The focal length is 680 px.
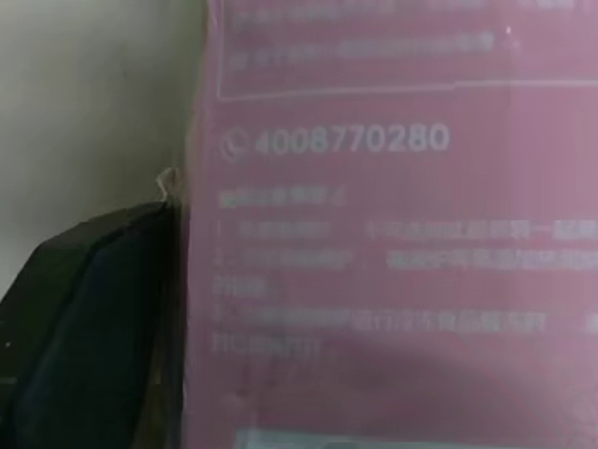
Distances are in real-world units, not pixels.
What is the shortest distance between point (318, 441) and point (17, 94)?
3.63 inches

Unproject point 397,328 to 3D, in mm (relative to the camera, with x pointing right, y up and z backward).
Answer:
(9, -10, -63)

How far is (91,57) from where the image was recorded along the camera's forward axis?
0.405 feet

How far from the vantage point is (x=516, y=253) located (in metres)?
0.062

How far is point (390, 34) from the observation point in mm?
66

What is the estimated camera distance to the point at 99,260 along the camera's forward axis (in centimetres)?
7.6

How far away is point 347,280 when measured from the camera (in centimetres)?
6.4

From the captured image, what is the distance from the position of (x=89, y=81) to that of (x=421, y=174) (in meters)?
0.079

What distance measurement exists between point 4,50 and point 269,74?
0.080 metres

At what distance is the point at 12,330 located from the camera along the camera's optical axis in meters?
0.067

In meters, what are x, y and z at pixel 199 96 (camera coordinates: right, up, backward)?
(-0.011, 0.014, -0.073)

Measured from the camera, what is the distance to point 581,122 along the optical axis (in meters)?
0.062

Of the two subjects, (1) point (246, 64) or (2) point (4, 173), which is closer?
(1) point (246, 64)

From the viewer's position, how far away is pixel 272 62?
69 mm

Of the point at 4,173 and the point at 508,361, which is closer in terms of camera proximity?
the point at 508,361

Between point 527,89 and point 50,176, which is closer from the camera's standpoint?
point 527,89

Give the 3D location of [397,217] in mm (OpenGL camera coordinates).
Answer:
(9, 1, -64)

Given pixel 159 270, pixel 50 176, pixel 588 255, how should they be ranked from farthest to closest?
pixel 50 176, pixel 159 270, pixel 588 255

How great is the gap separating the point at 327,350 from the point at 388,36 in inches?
1.23

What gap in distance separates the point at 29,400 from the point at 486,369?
0.041 metres

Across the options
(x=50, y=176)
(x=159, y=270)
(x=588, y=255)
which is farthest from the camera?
(x=50, y=176)

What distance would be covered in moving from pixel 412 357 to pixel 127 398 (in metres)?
0.035

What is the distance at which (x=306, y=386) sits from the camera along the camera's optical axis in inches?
2.51
